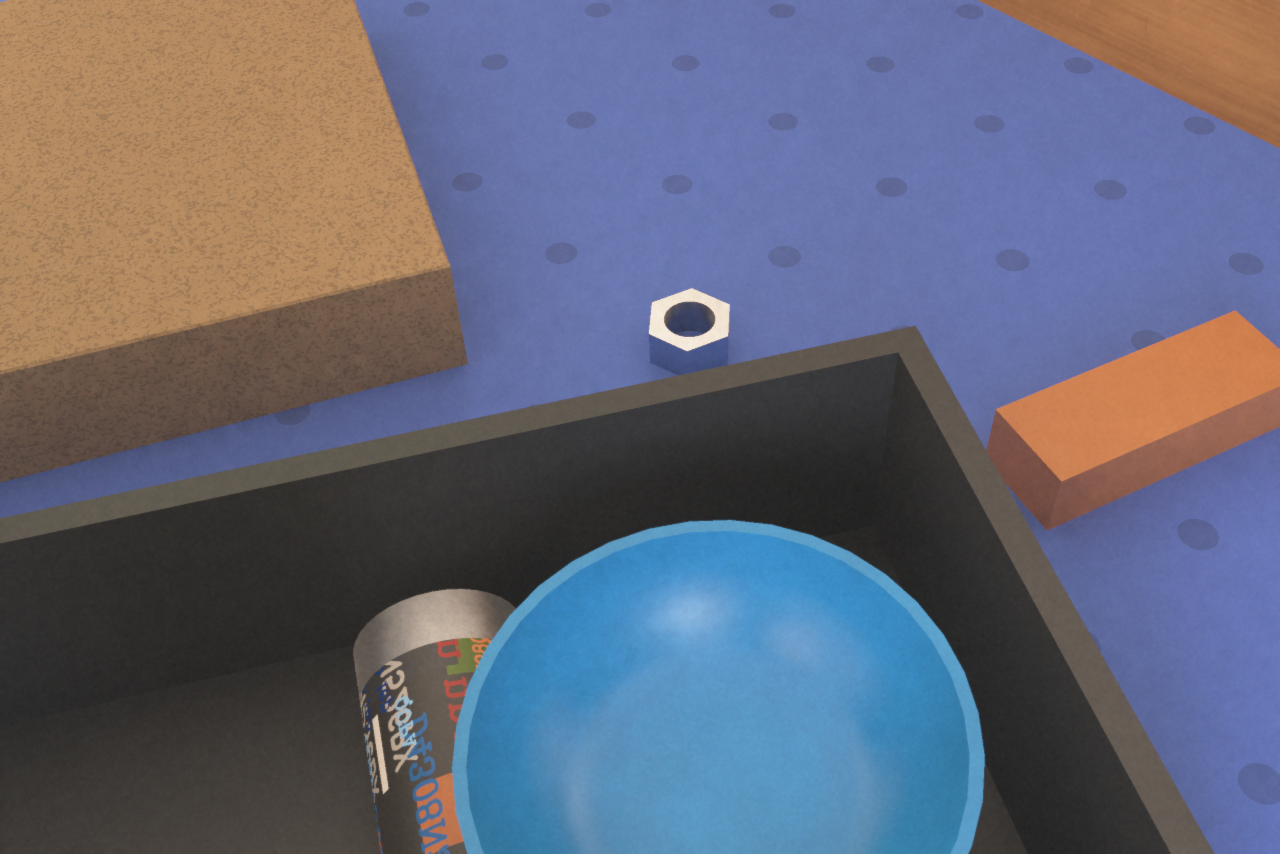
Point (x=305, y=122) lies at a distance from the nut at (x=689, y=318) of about 5.9 in.
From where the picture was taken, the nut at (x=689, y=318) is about 18.5 in away.
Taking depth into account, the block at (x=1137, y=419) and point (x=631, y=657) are 6.9 in apart.
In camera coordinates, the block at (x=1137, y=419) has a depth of 16.1 in.
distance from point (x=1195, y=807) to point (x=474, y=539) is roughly 7.7 in
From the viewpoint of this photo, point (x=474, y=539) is 14.6 in away.
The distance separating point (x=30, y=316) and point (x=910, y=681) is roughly 11.2 in.
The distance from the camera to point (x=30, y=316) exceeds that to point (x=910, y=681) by 4.4 in.
